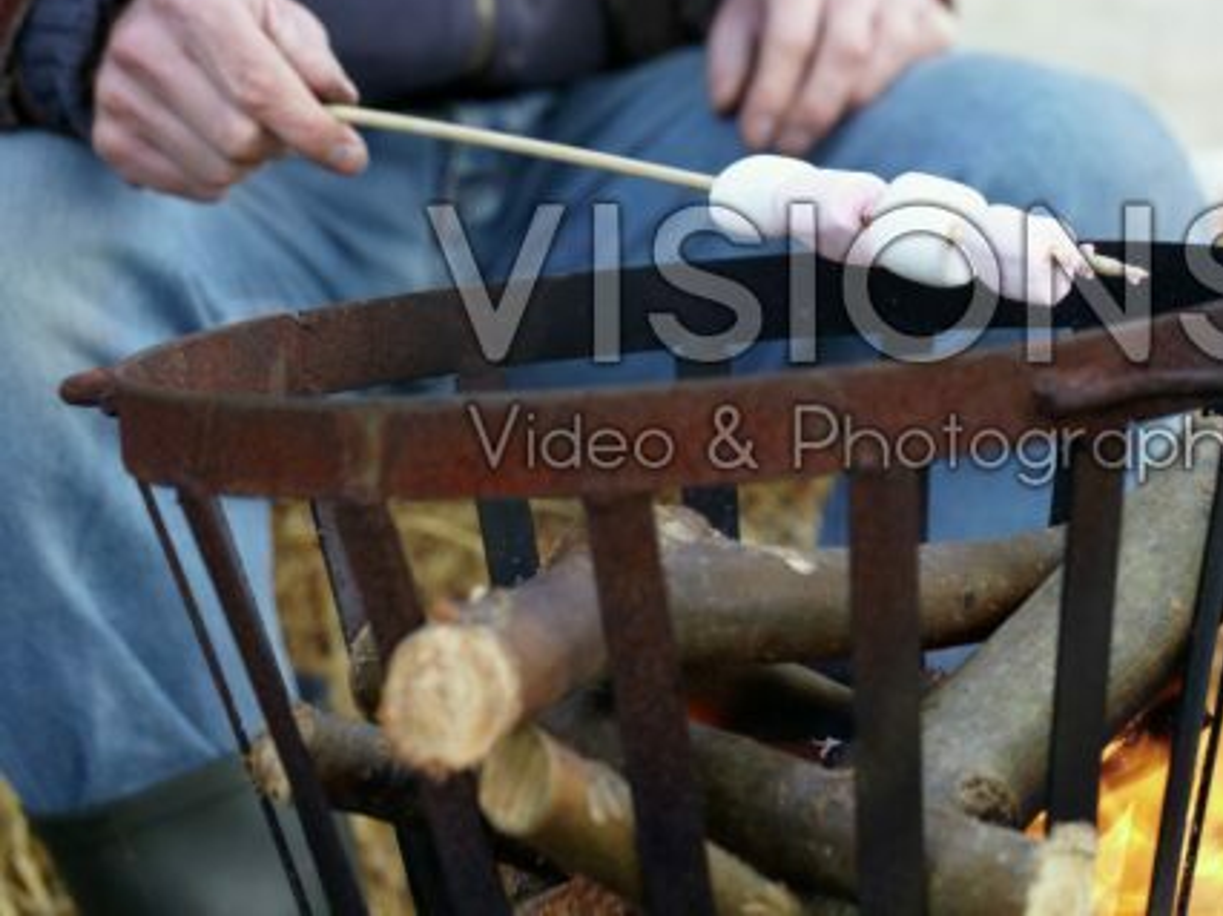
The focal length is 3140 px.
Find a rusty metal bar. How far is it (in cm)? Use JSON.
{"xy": [1083, 636], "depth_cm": 96.7}
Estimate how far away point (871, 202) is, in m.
1.07
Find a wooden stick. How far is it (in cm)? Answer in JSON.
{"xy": [592, 162], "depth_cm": 110.3}
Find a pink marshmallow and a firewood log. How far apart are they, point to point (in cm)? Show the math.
Pink marshmallow: pixel (1026, 256), depth ≈ 103.7 cm
Firewood log: pixel (707, 630), depth ≈ 98.3 cm
Difference in the image plane ≈ 15.7 cm
Depth difference = 103.7 − 98.3 = 5.4 cm
Distance = √(difference in the image plane² + depth difference²) = √(15.7² + 5.4²) = 16.6 cm
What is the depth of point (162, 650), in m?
1.23
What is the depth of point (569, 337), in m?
1.16
